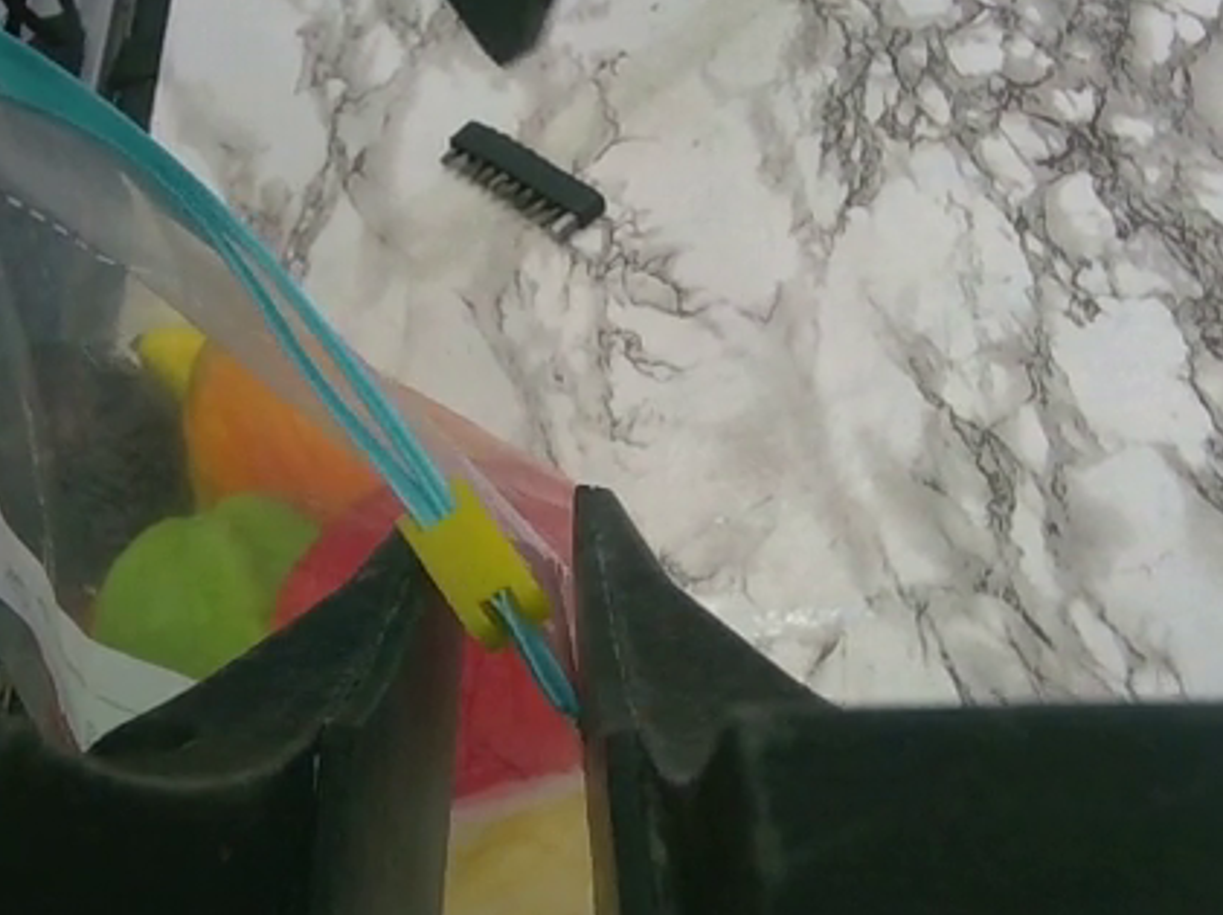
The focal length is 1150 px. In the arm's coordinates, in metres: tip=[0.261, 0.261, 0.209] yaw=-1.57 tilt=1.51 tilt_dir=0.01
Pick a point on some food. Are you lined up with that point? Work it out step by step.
Food: pixel (190, 596)
Going straight down, the gripper lands at: (649, 866)
Gap right in the image ≈ -0.071 m
Gap up in the image ≈ 0.018 m
Image right, in the arm's axes = (cos(yaw), sin(yaw)) = (cos(-1.57), sin(-1.57)) = (0.001, -1.000)
Image up, in the arm's axes = (-sin(yaw), cos(yaw)) = (1.000, 0.001)
Move = gap right · image right + gap up · image up = -0.071 · (0.001, -1.000) + 0.018 · (1.000, 0.001) = (0.018, 0.071) m
Goal = tip + move = (0.261, 0.261) + (0.018, 0.071) = (0.279, 0.332) m
Length of the move = √(0.018² + 0.071²) = 0.073 m
Lined up (within 0.02 m)? 0.073 ≥ 0.02, so no
